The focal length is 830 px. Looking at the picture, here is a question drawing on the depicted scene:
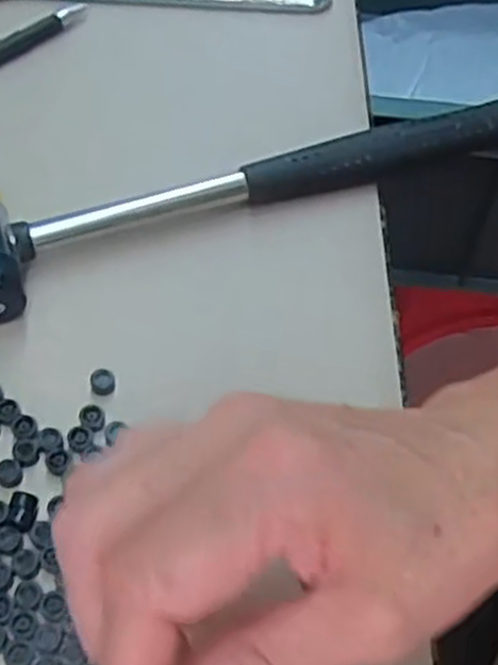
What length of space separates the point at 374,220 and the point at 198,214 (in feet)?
0.248

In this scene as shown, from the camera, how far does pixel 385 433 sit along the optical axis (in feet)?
0.655

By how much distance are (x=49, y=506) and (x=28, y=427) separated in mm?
32

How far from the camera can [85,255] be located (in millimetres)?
332

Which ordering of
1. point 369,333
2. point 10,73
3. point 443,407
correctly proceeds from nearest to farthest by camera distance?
point 443,407 < point 369,333 < point 10,73

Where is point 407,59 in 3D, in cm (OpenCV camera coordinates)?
(14.9, -25.6, 79.6)

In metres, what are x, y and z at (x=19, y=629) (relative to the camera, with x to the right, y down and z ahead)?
(-0.071, 0.092, 0.252)

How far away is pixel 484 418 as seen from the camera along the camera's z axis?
8.99 inches

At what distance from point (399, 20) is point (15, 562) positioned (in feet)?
2.205

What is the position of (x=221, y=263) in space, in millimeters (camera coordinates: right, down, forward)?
(-11, -28, 342)

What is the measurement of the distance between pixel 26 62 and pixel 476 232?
0.344 metres

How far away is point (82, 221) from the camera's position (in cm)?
33.4

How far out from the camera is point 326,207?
36.1cm

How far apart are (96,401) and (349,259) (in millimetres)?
122

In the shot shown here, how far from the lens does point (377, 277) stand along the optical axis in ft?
1.120

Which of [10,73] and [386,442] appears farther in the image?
[10,73]

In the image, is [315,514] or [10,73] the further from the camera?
[10,73]

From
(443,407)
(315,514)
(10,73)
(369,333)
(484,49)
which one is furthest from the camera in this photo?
(484,49)

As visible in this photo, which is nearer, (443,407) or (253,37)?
(443,407)

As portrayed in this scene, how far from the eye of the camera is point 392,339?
12.69 inches

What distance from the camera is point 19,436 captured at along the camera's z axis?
0.290 m

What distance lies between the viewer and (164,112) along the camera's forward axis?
16.71 inches
